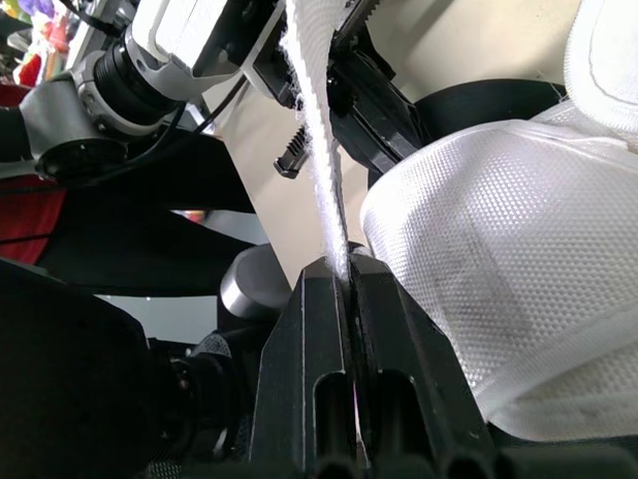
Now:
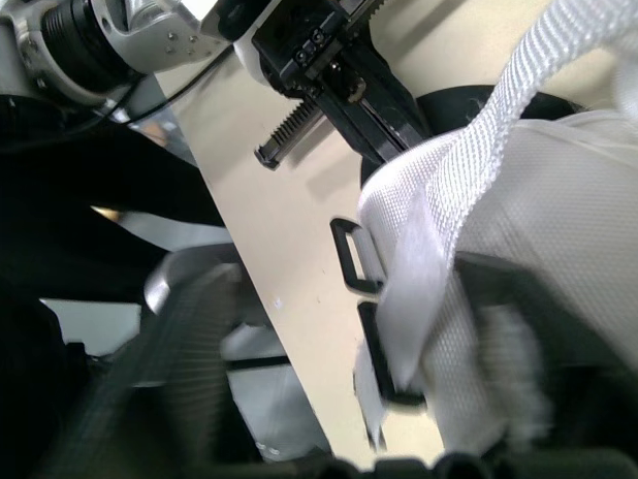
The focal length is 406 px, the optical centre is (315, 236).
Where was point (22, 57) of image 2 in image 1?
[83, 106]
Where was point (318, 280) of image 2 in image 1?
hidden
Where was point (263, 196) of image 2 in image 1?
[296, 203]
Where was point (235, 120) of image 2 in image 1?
[269, 130]
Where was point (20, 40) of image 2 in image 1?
[79, 92]
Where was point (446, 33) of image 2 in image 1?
[454, 18]
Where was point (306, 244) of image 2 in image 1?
hidden
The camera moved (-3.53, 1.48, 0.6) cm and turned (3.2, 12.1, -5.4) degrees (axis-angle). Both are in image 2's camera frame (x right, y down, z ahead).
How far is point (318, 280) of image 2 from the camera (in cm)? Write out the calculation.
Same point in image 1: hidden, so can't triangulate
Depth ≈ 22.5 cm
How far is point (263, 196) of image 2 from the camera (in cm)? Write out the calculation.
Same point in image 1: (296, 203)
Lens distortion: small
With the camera's turn undone = (296, 203) rotated by (-3.2, -12.1, 5.4) degrees = (210, 219)
Parallax in x = 210 - 263 = -53 px
Pixels from centre = 210 - 315 = -105 px
Depth = (focal length · move right - pixels from centre · move ahead) / parallax = (406 · (-3.53) - (-105) · 0.6) / (-53) = (-1433.18 - (-63)) / (-53) = -1370.18 / (-53) = 25.9 cm
